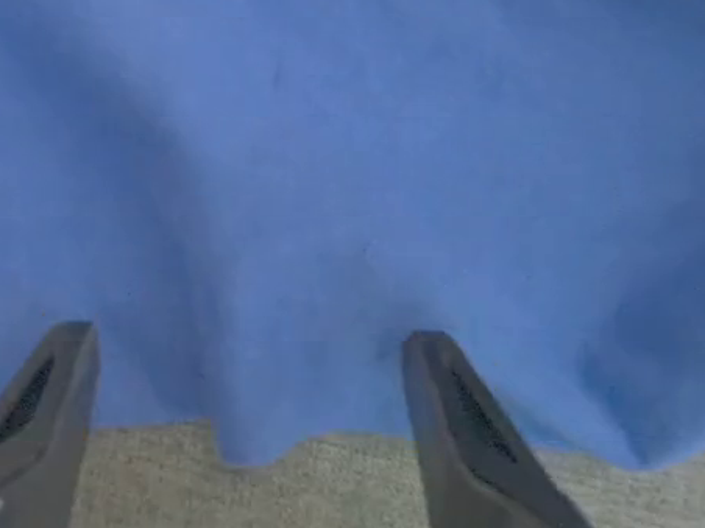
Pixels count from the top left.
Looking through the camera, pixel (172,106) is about 0.113m away.
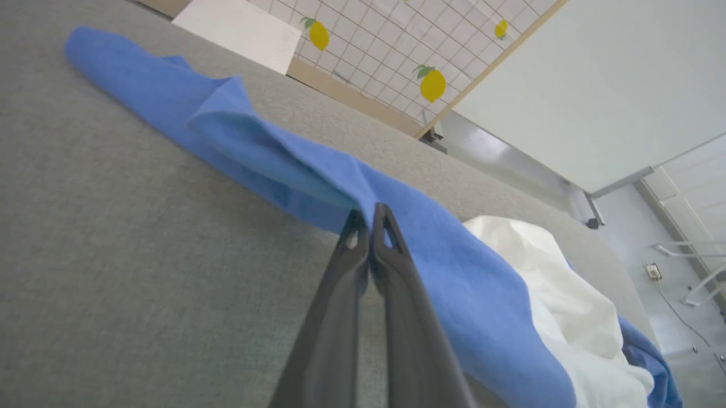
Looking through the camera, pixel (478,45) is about 0.699m away.
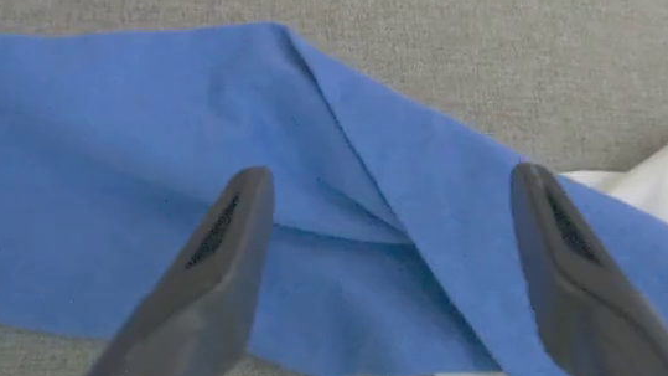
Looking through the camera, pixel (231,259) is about 0.095m away.
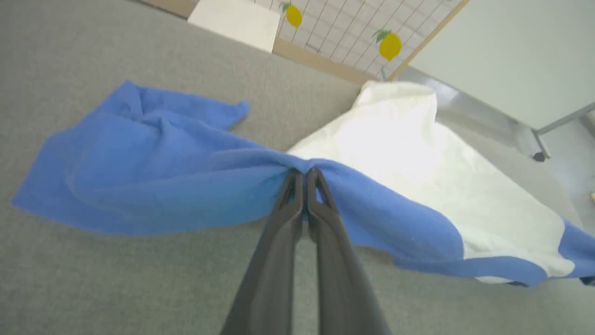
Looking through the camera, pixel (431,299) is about 0.226m away.
